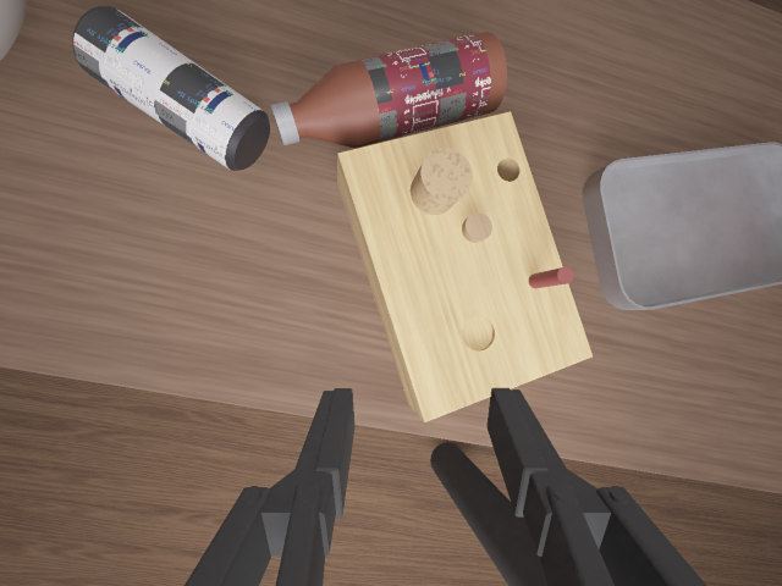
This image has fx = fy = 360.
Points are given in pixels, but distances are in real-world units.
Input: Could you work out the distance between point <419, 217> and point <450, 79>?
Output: 4.5 inches
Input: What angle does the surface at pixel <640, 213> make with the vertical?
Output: 90°
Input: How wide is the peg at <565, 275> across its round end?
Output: 0.5 inches
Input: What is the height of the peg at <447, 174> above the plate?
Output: 1.4 inches
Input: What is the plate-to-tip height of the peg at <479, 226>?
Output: 0.3 inches
